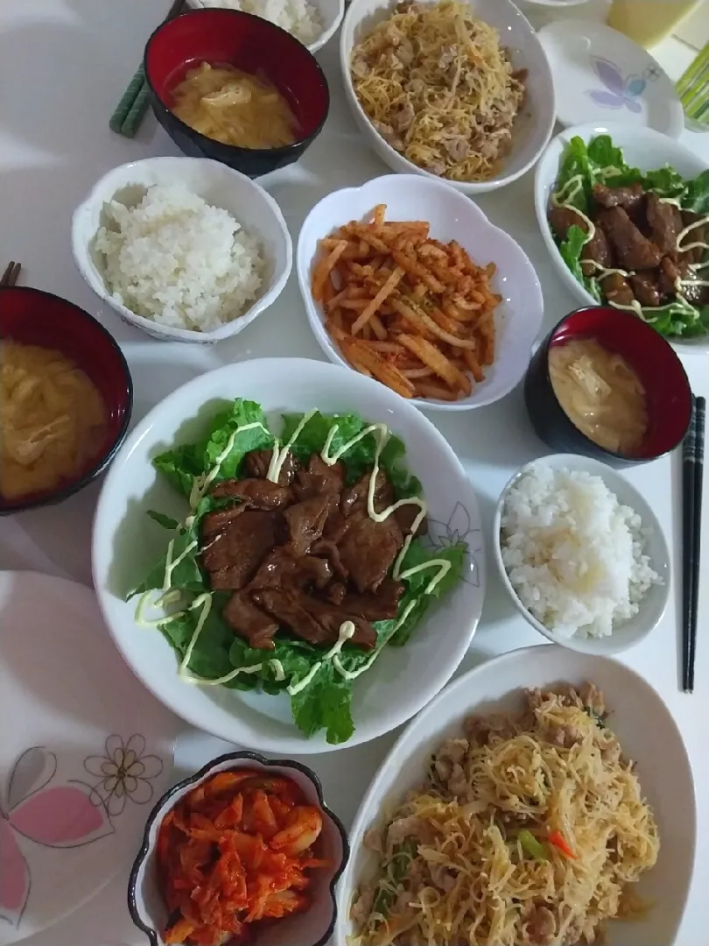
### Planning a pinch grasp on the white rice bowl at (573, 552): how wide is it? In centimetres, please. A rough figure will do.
10 cm

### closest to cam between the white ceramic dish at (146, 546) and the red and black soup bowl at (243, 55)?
the white ceramic dish

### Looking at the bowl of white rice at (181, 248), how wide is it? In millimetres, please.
122 mm

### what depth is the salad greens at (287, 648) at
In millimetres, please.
533 mm

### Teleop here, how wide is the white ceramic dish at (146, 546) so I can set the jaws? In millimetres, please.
204 mm

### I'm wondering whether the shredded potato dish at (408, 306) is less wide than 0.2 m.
yes

